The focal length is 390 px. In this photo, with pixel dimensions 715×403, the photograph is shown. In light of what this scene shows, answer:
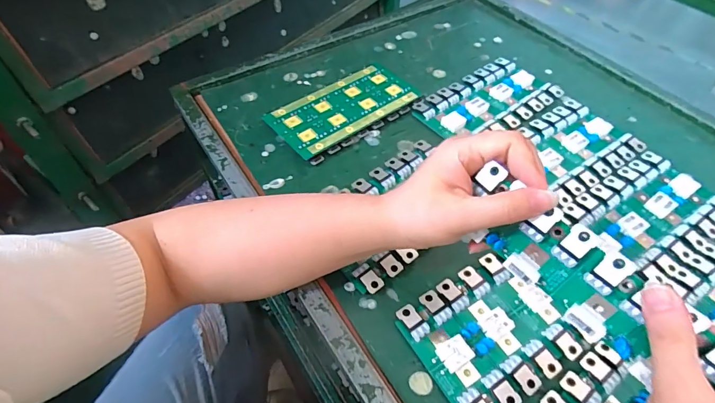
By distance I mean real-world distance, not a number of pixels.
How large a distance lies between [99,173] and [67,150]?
0.06 meters

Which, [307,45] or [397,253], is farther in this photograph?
[307,45]

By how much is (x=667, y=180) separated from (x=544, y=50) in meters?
0.27

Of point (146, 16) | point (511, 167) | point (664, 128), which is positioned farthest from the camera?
point (146, 16)

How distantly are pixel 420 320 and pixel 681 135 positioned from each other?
0.42 meters

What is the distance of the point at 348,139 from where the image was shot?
45.6cm

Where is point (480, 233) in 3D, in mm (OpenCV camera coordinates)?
(86, 22, 277)

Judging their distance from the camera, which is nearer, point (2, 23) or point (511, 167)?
point (511, 167)

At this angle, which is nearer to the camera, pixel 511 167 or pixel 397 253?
pixel 511 167

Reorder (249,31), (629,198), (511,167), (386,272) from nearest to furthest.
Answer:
(511,167) < (386,272) < (629,198) < (249,31)

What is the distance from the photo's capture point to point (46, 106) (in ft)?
1.67

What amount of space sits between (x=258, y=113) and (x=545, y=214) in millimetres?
362

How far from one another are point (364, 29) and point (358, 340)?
0.48m

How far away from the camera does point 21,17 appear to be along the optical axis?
0.45 meters

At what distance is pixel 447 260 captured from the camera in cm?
36.5

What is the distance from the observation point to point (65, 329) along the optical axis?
23.5 centimetres

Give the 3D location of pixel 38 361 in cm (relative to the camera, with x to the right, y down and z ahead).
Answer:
(-18.3, 9.2, 22.7)

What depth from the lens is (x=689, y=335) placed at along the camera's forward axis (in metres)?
0.21

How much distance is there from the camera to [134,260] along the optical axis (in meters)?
0.29

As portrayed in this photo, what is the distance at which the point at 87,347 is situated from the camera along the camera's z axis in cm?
25.7

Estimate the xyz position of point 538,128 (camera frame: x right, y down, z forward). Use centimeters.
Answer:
(21.7, -8.8, 47.3)

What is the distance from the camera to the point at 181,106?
0.49 metres

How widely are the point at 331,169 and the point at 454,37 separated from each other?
0.33m
